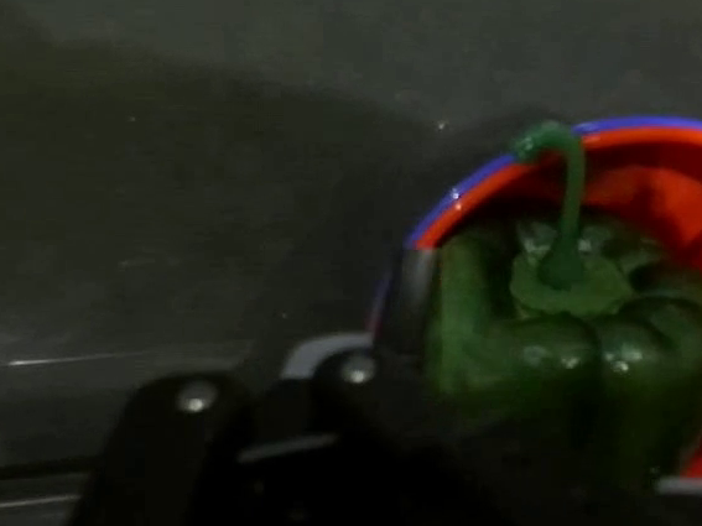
Distance of the spot at pixel <74, 451> from the lens, in centimeters? Answer: From the look of it, the spot at pixel <74, 451> is 30.6 centimeters from the camera.
For this photo, is the green bell pepper at <585, 339> or the spot at pixel <5, 133> closer to the camera? Answer: The green bell pepper at <585, 339> and the spot at pixel <5, 133> differ in depth, and the closer of them is the green bell pepper at <585, 339>.
How far is the spot at pixel <629, 279> from me, looking through this camera, in centimeters? Answer: Along the camera's viewing axis, the spot at pixel <629, 279> is 20.8 centimeters out.
Find the depth of the spot at pixel <109, 348>. In centimeters, please. Answer: Relative to the camera, the spot at pixel <109, 348> sits at a depth of 29.1 centimeters.
How far does the spot at pixel <528, 357> lie from the point of view of this shot, in centimeters? Answer: The spot at pixel <528, 357> lies at roughly 18.8 centimeters from the camera.
Is the spot at pixel <308, 29> out past 20 centimeters from the camera? Answer: Yes.
